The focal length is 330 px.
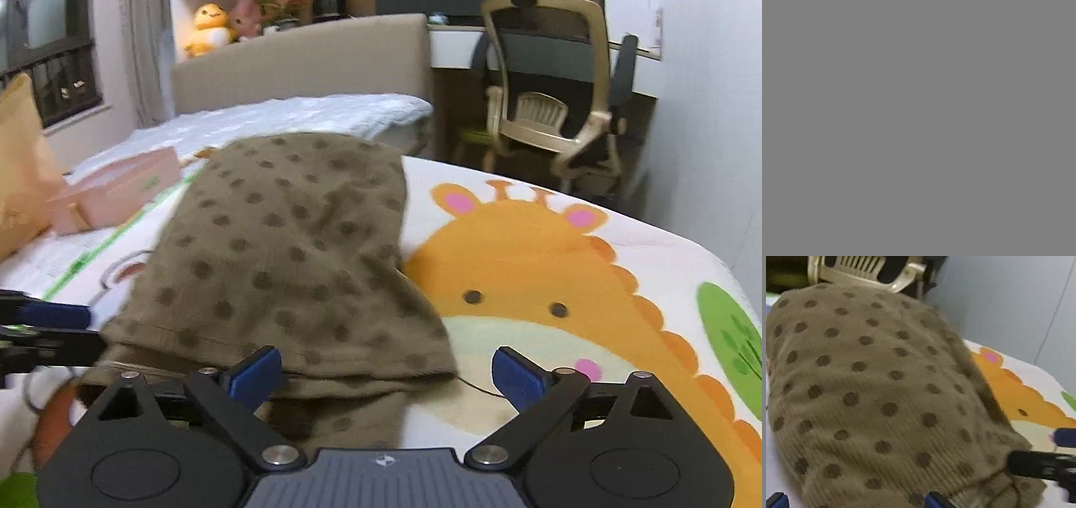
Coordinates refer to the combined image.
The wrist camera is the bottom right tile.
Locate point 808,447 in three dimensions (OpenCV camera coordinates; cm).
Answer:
(-6.3, 3.6, 17.6)

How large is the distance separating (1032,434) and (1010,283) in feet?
3.175

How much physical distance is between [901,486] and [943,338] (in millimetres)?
166

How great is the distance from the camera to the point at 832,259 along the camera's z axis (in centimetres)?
122.3

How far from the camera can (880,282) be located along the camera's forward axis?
1195 millimetres

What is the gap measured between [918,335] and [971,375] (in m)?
0.069

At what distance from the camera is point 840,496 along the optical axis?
0.155 meters

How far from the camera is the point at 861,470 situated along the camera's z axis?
0.168m

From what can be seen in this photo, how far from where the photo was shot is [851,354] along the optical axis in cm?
21.3

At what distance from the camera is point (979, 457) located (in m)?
0.189

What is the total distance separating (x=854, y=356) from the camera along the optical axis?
21.2 cm

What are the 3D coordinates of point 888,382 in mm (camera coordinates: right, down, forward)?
(-19, 0, 197)

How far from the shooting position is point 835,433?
0.180m

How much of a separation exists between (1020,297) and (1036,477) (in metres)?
1.051

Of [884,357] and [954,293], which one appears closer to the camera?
[884,357]

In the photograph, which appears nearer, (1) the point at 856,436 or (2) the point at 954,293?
(1) the point at 856,436

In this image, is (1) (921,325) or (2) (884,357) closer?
(2) (884,357)
